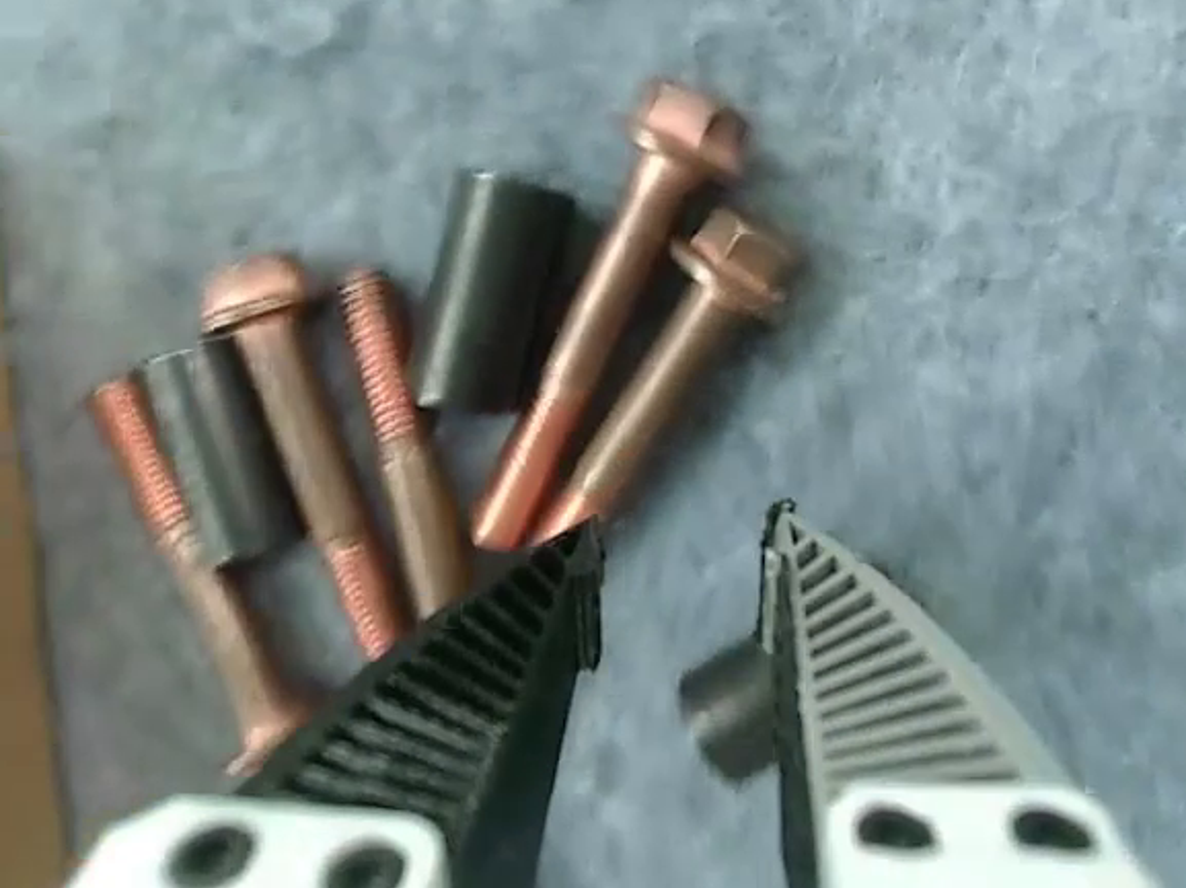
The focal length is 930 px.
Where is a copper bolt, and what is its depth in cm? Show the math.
Pixel: (687, 136)
Edge pixels: (540, 507), (706, 97)
Apparent size = sqrt((706 - 540)^2 + (507 - 97)^2) = 442 px
True size: about 6.6 cm
Depth = focal length * true size / apparent size = 930 * 6.6 / 442 = 13.9 cm
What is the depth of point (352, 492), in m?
0.15
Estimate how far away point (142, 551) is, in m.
0.17
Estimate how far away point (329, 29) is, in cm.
14.8
